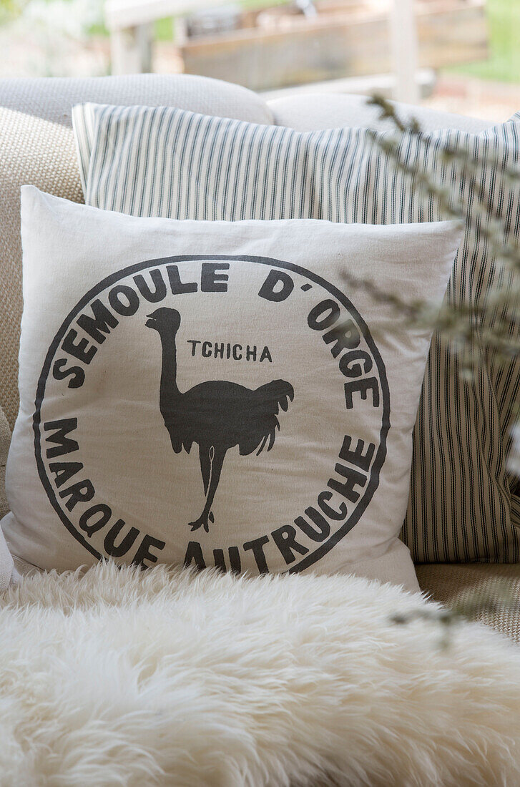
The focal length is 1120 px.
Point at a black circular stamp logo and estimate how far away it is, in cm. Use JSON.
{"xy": [212, 416], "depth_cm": 115.6}
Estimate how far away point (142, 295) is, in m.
1.183
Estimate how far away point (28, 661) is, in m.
0.963
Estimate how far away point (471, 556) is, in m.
1.332
